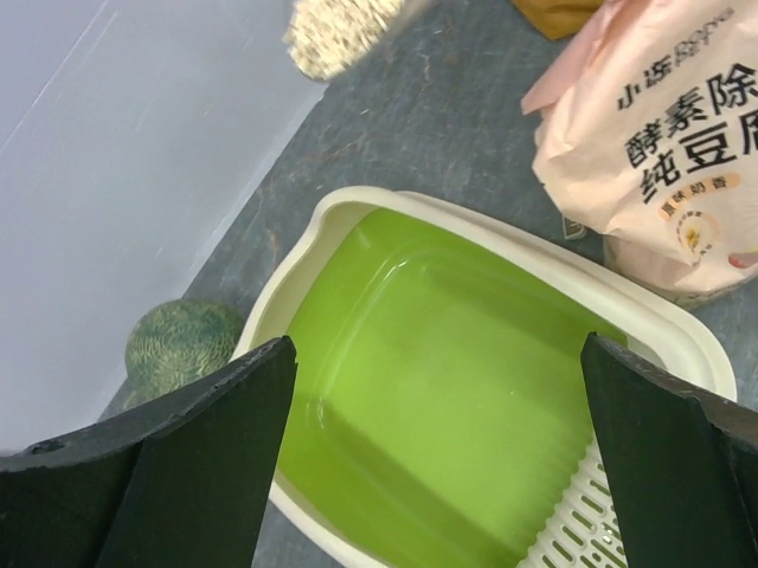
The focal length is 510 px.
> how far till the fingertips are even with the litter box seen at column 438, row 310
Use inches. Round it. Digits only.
9
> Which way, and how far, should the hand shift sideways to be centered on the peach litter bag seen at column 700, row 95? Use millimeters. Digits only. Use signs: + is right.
141
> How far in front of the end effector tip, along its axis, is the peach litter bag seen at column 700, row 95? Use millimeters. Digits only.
173
